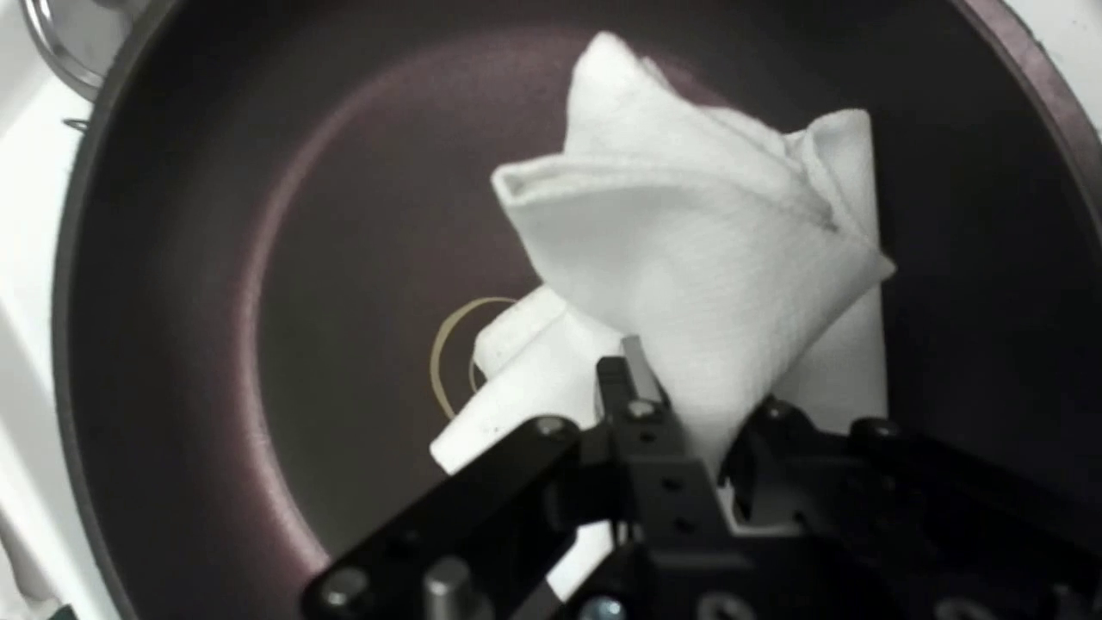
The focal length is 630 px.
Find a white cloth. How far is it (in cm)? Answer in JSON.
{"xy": [724, 258], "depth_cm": 13.3}
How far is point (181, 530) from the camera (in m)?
0.248
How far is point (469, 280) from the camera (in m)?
0.226
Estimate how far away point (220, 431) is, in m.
0.264
